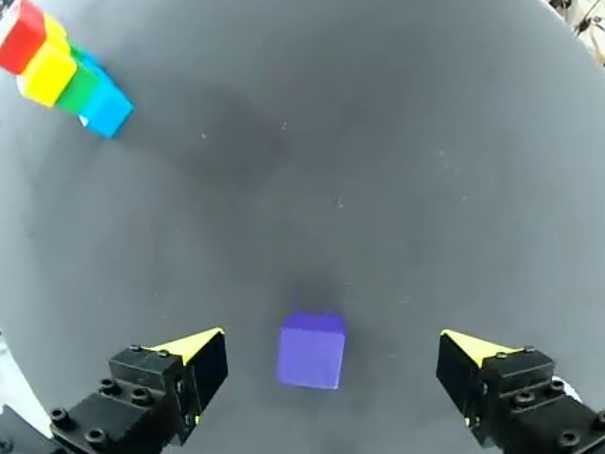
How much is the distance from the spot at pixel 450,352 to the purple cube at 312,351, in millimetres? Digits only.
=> 64
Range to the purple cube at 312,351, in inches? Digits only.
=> 5.1
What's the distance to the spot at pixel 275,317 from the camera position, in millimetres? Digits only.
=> 162
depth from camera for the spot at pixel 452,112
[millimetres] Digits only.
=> 153
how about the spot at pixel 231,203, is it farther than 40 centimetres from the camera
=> no
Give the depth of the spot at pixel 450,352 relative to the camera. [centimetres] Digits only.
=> 9.0
